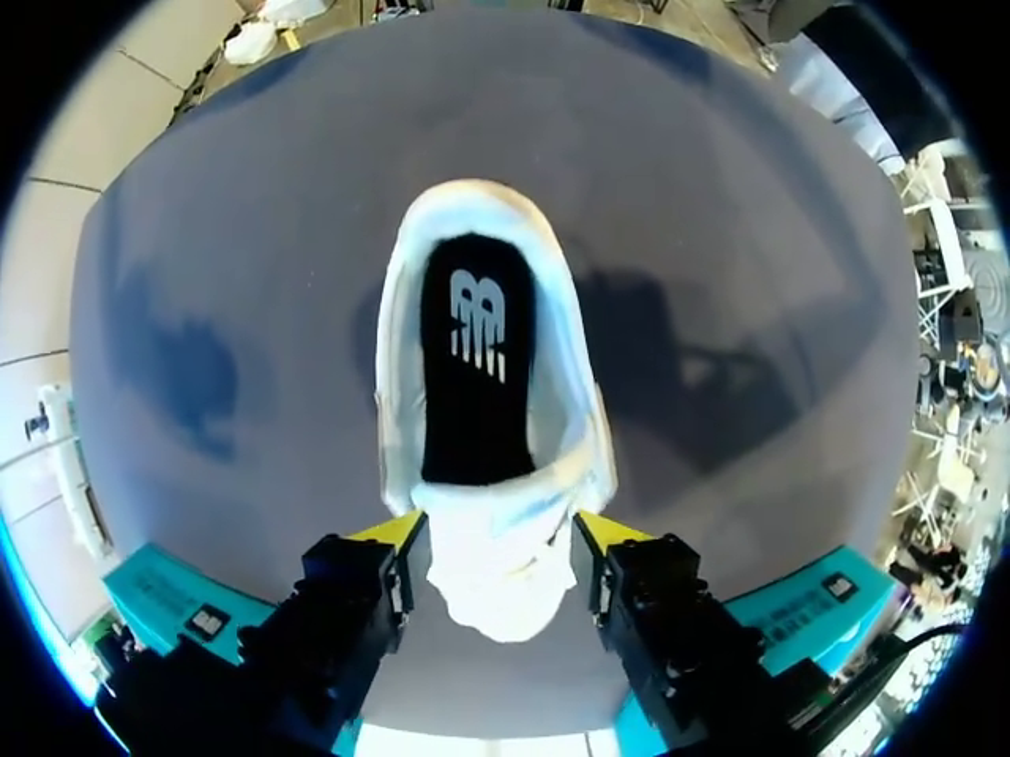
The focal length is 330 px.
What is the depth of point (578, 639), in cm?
25.9
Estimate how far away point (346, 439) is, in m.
0.225
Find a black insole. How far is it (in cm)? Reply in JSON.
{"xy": [478, 303], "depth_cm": 17.0}
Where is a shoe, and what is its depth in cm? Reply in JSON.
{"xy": [493, 418], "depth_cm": 18.1}
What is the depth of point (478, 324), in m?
0.172
